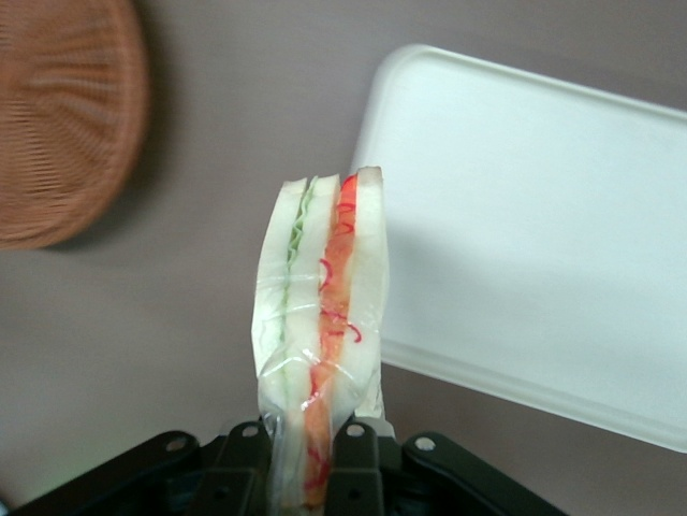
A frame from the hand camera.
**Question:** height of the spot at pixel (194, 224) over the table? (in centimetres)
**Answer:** Its height is 0.0 centimeters.

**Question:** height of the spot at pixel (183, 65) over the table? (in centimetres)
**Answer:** It's 0.0 centimeters up.

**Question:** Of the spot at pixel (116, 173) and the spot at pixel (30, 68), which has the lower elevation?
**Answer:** It's the spot at pixel (30, 68).

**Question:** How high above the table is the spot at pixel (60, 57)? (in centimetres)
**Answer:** It's 1.9 centimeters up.

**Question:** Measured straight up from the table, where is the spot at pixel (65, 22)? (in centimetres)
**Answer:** It's 1.9 centimeters up.

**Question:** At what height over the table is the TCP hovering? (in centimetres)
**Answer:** The drop is 22.2 centimeters.

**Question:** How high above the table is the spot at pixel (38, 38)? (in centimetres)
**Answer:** Its height is 1.8 centimeters.

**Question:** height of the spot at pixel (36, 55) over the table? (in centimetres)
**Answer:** It's 1.9 centimeters up.

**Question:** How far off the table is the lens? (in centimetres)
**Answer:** It's 36.5 centimeters up.

